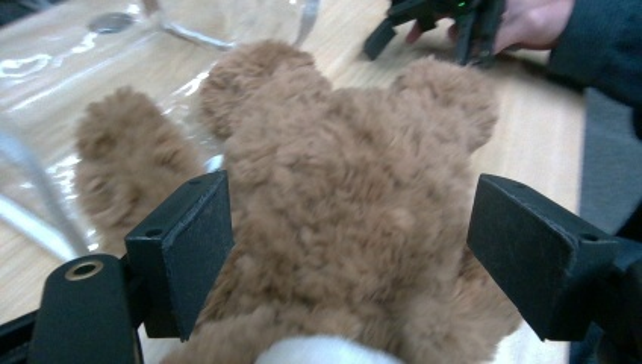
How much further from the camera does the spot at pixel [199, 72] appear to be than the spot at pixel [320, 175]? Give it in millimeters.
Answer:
206 millimetres.
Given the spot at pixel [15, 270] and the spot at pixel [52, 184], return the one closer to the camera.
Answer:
The spot at pixel [15, 270].
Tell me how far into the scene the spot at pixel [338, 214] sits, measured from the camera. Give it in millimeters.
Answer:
126 millimetres.
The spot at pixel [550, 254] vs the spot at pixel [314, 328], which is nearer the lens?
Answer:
The spot at pixel [550, 254].
